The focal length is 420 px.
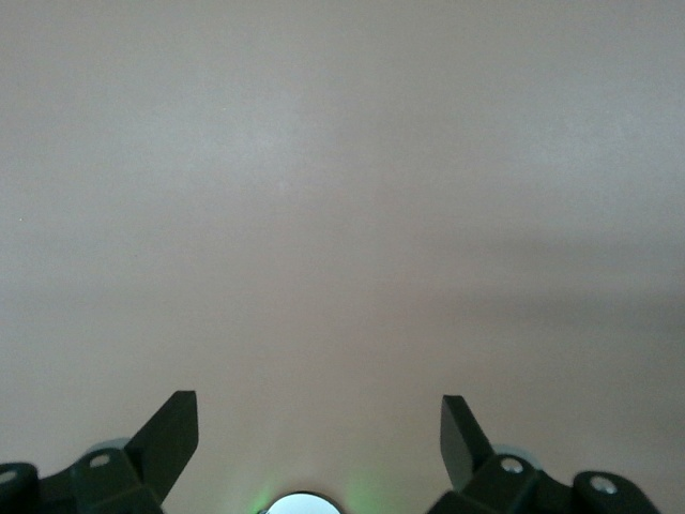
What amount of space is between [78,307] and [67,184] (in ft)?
0.655

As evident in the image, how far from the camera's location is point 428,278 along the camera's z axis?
0.627m

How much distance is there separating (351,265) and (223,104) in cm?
30.3

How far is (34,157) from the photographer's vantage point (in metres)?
0.641

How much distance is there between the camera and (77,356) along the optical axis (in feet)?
2.276

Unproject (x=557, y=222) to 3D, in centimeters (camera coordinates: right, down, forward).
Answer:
(30.6, -5.7, 59.9)

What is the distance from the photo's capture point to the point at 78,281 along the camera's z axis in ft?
2.199

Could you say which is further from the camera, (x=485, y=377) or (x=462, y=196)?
(x=485, y=377)

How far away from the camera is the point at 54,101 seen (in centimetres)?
62.3

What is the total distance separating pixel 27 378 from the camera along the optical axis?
2.322ft

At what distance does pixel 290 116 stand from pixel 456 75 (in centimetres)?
24.1

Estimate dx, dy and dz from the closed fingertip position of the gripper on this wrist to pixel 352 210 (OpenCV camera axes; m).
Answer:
(0.020, -0.138, 0.454)

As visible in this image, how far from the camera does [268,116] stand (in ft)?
1.981

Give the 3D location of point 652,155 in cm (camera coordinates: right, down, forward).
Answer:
(42.8, -14.8, 57.4)

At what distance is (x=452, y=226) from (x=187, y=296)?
425 millimetres

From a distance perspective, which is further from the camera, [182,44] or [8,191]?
[8,191]

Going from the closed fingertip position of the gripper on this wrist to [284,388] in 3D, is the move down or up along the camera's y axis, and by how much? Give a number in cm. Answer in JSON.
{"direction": "down", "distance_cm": 14.4}

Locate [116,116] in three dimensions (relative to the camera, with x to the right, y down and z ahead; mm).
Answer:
(-347, -219, 621)

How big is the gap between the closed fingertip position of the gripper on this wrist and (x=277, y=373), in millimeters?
530

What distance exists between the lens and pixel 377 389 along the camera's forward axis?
2.176 feet

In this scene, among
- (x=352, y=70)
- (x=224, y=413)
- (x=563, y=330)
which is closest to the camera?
(x=352, y=70)

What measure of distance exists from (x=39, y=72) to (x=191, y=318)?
1.423ft

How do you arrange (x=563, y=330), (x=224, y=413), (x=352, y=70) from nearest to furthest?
(x=352, y=70), (x=563, y=330), (x=224, y=413)

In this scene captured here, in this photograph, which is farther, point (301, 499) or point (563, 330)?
point (301, 499)

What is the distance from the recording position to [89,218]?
2.136 feet

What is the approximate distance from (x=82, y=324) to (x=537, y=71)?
0.800 metres

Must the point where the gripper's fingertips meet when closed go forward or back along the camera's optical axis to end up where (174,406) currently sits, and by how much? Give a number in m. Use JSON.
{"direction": "back", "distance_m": 0.030}
